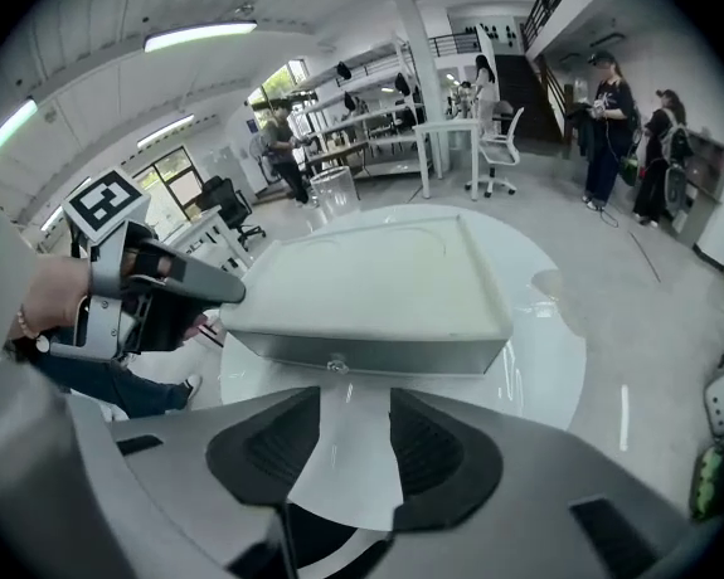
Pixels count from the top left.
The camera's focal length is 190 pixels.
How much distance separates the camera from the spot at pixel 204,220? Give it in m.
0.710m
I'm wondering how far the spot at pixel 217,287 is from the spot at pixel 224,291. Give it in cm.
0.8cm
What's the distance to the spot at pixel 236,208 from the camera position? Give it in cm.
224.2cm
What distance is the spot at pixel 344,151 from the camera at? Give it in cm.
188.0cm
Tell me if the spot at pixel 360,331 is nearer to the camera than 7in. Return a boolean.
true
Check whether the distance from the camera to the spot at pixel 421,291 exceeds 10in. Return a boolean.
false
